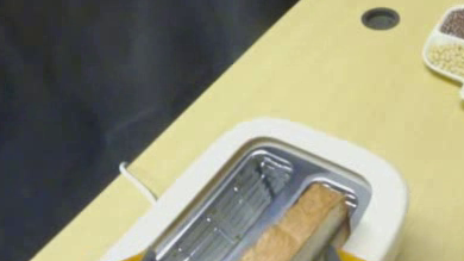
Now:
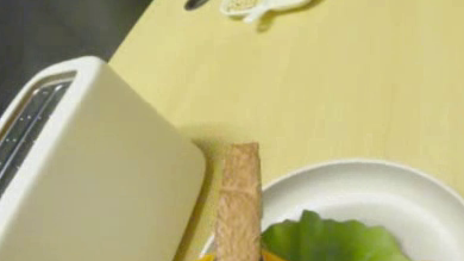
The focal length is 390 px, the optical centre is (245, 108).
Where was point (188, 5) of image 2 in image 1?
[365, 19]
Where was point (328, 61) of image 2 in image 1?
out of view
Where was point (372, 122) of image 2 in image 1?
out of view
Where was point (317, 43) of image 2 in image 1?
out of view
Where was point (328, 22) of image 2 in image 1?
out of view
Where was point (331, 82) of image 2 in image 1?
out of view
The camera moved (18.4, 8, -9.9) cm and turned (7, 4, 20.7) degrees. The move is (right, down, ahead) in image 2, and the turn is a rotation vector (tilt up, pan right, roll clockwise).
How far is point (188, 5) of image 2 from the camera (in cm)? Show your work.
In image 1: (365, 19)
Lens distortion: too large to triangulate
Estimated depth ~ 64.7 cm
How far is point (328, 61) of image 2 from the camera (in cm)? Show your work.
In image 1: out of view, so can't triangulate
Estimated depth ~ 40.0 cm
